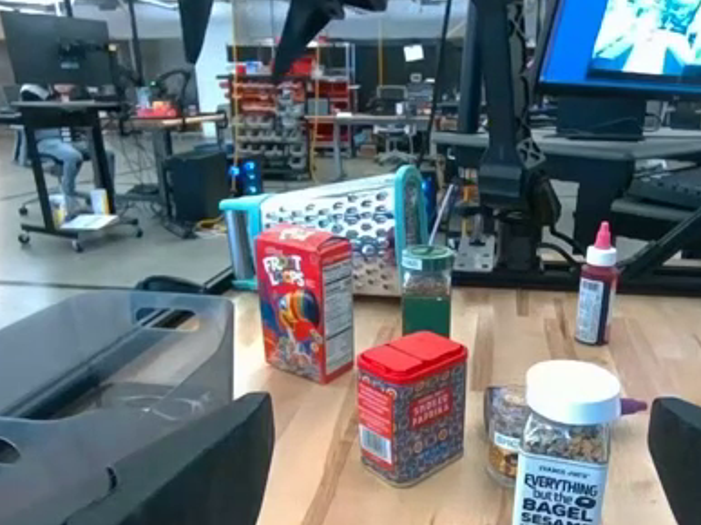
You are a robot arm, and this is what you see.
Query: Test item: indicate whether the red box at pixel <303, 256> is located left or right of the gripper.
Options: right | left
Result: left
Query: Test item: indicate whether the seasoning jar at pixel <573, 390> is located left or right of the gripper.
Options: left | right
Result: right
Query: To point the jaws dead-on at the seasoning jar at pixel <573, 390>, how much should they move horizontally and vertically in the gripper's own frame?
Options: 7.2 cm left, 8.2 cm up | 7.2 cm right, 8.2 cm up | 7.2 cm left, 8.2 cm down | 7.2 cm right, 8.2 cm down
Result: 7.2 cm right, 8.2 cm down
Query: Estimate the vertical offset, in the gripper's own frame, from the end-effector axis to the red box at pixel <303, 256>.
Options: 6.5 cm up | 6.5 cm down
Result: 6.5 cm down
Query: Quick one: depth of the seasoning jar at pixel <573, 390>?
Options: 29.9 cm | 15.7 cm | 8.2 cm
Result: 29.9 cm
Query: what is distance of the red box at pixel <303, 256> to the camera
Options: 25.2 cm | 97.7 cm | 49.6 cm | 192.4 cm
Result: 49.6 cm
